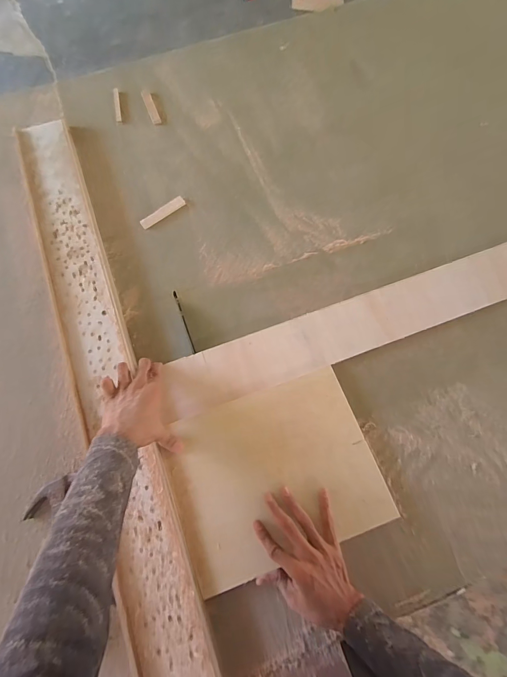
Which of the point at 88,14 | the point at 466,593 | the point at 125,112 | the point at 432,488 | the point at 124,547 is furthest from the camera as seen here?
the point at 88,14

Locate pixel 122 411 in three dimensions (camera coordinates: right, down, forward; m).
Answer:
(-0.182, 0.100, 0.471)

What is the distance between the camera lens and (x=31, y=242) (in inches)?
25.49

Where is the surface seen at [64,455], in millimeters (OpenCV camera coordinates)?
(-312, 191, 557)

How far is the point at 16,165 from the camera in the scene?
697 mm

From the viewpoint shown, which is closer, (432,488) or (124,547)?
(124,547)

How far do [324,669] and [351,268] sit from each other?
62.1 cm

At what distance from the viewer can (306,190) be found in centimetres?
72.6

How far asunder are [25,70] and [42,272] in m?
1.77

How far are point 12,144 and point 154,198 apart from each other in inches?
13.13

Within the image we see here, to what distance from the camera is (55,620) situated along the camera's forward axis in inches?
11.21

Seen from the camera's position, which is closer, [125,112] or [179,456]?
[179,456]

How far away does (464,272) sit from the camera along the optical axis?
66.1 cm

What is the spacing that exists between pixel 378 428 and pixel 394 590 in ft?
0.75

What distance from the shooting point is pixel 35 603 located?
0.944ft

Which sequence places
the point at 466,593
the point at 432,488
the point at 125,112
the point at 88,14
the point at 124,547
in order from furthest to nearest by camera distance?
the point at 88,14 > the point at 466,593 > the point at 125,112 > the point at 432,488 > the point at 124,547

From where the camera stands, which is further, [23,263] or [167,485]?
[23,263]

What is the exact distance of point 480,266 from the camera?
67.5cm

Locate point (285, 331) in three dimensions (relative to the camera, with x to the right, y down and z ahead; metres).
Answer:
(0.054, -0.013, 0.622)

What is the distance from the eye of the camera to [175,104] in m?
0.77

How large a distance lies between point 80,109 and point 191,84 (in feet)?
0.84

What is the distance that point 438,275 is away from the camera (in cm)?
66.0

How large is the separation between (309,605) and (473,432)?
1.220 feet
